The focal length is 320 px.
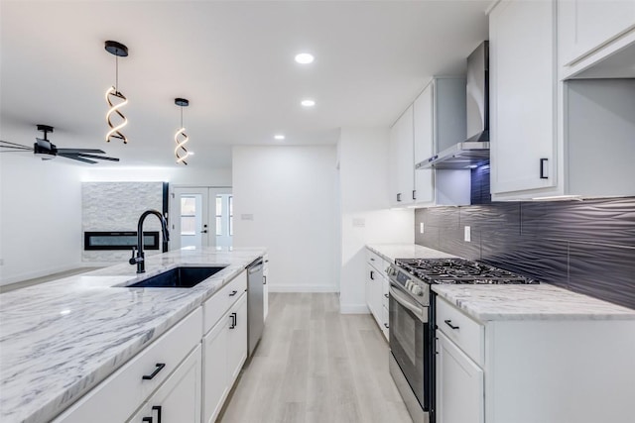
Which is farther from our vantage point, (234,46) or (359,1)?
(234,46)

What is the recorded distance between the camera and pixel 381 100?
133 inches

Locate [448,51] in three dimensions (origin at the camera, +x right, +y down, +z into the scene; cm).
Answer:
(97, -118, 233)

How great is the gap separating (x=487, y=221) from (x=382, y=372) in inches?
60.2

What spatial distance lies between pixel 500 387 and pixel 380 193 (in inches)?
130

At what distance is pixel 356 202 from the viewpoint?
14.5 ft

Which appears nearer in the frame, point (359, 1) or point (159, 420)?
point (159, 420)

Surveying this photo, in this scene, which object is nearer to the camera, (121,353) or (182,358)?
(121,353)

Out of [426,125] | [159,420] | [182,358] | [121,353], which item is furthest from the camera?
[426,125]

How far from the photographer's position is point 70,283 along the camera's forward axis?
1796mm

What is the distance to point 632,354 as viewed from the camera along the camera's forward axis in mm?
1238

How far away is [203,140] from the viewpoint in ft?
17.1

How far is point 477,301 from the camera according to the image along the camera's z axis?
142cm

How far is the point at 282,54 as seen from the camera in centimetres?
241

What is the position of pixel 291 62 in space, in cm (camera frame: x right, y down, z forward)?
(-21, -119, 254)

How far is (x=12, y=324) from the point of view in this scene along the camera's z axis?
3.76ft

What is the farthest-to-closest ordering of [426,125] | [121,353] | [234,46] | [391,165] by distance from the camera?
[391,165], [426,125], [234,46], [121,353]

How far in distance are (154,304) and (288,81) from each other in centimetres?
222

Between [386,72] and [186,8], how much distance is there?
5.27 ft

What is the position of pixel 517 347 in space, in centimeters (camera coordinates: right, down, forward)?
(80, 54, 127)

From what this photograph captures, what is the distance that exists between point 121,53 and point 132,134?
284 centimetres

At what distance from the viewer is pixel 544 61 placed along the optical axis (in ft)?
4.52

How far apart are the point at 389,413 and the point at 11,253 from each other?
7.74 m
